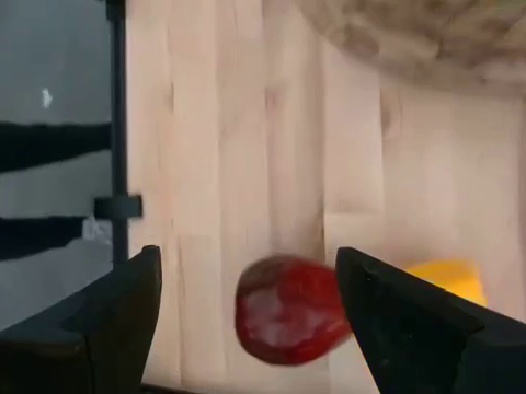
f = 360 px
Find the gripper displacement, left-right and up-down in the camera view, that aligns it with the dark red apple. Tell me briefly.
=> About 0.038 metres right and 0.107 metres down.
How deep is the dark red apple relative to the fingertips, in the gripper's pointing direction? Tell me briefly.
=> Around 0.095 metres forward.
